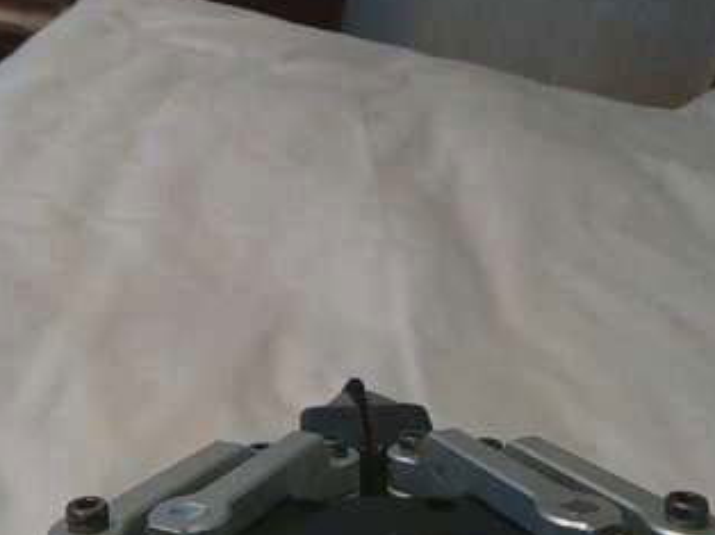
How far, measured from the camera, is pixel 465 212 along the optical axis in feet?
2.658

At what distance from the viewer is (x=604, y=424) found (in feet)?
1.793

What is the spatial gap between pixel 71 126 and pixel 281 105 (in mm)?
238

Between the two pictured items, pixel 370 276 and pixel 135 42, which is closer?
pixel 370 276

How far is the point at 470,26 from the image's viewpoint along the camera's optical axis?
3416 millimetres

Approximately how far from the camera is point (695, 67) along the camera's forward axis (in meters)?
3.581

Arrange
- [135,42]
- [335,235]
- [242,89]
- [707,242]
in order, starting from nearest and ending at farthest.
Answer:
[335,235]
[707,242]
[242,89]
[135,42]

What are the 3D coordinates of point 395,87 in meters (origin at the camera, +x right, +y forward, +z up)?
(0.049, 1.173, 0.237)

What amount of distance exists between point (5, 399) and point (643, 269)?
0.544m

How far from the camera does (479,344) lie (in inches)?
23.32

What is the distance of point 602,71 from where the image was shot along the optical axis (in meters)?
3.550

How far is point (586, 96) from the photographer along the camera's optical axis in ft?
4.988

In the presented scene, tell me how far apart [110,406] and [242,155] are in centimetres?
39.8

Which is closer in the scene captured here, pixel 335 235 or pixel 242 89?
pixel 335 235

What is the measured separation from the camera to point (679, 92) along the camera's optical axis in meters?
3.616

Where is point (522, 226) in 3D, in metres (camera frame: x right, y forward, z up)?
(0.146, 0.809, 0.038)

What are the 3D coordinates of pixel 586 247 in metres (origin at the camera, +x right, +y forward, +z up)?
(0.199, 0.795, 0.019)

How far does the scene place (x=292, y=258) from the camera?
25.44 inches

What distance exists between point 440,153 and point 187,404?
555 millimetres

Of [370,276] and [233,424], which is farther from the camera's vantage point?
[370,276]

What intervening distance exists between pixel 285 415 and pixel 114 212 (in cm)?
25.7

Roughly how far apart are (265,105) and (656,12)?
2931mm

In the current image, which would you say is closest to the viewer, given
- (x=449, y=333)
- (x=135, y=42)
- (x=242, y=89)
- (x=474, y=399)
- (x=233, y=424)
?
(x=233, y=424)
